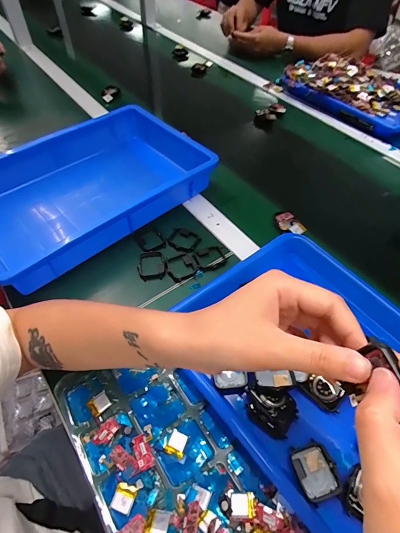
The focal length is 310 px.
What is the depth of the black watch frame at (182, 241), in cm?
48.2
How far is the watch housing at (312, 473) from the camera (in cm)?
28.9
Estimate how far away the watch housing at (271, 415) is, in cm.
31.1
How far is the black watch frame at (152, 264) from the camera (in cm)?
45.5
